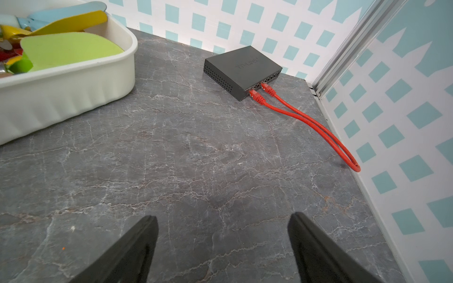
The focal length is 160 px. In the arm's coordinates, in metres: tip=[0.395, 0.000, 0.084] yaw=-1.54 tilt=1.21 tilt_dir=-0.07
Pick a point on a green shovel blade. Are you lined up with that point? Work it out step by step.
Green shovel blade: at (71, 49)
Going straight down, the gripper lands at: (204, 249)
Error right in the image: about -0.178 m
Error up in the image: about 0.164 m
Image right, in the arm's axes = (cos(yaw), sin(yaw)) = (cos(-1.54), sin(-1.54)) = (0.031, -1.000)
Image up, in the arm's axes = (-sin(yaw), cos(yaw)) = (1.000, 0.031)
Move = error right * image right + error up * image up = -0.178 * (0.031, -1.000) + 0.164 * (1.000, 0.031) = (0.158, 0.183) m
New position = tip + move = (0.395, 0.000) + (0.158, 0.183) = (0.553, 0.183) m
Length of the move = sqrt(0.158^2 + 0.183^2) = 0.242 m
Lined up (within 0.02 m)? 0.242 >= 0.02, so no
